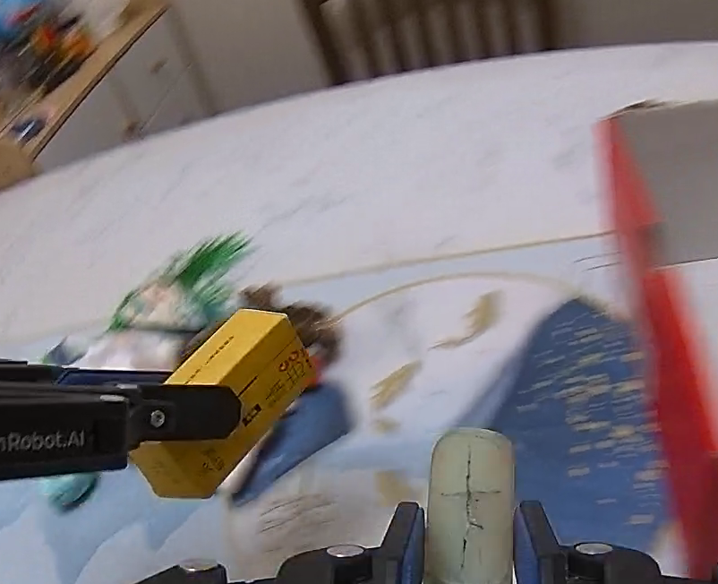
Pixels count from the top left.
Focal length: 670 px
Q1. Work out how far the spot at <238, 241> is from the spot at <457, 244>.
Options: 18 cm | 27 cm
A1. 18 cm

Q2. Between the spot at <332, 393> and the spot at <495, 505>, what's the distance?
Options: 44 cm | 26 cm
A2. 26 cm

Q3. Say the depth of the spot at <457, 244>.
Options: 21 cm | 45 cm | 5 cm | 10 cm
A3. 45 cm

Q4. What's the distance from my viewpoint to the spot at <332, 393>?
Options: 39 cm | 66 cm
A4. 39 cm

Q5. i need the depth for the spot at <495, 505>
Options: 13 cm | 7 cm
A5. 13 cm

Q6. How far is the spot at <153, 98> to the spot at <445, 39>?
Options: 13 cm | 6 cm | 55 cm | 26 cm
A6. 55 cm

